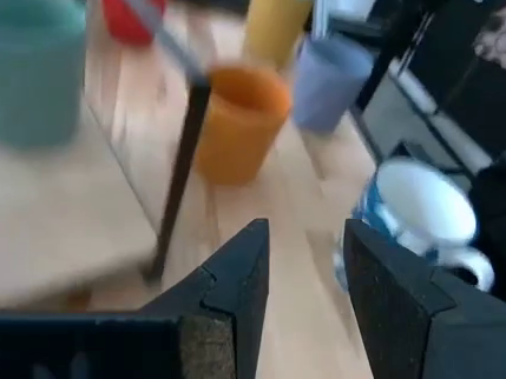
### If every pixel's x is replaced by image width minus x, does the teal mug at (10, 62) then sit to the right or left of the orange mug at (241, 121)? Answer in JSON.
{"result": "right"}

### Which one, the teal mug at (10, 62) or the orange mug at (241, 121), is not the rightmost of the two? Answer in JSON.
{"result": "the teal mug"}

